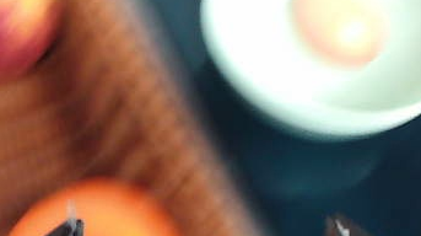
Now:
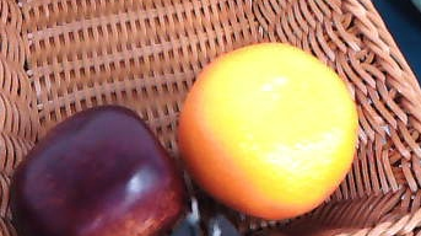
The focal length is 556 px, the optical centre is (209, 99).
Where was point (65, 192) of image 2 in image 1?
out of view
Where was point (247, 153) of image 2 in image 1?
out of view
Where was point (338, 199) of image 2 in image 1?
out of view
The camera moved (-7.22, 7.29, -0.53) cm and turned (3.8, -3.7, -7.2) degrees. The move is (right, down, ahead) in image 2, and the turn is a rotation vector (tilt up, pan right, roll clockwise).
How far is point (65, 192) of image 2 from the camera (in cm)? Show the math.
Match in image 1: out of view, so can't triangulate
Depth by eye ≈ 19.9 cm
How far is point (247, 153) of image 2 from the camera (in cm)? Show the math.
Match in image 1: out of view, so can't triangulate
Depth by eye ≈ 21.6 cm
